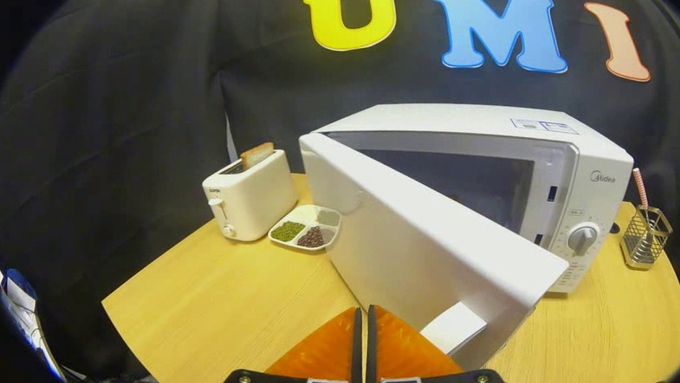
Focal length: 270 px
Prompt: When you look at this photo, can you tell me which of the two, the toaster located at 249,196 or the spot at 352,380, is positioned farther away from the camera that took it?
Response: the toaster located at 249,196

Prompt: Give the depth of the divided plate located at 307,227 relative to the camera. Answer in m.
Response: 0.556 m

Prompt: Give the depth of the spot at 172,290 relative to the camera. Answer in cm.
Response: 41.5 cm

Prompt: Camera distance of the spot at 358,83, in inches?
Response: 28.1 in

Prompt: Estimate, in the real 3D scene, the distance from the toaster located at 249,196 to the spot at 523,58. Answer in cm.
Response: 73.6 cm

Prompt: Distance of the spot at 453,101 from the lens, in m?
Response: 0.609 m

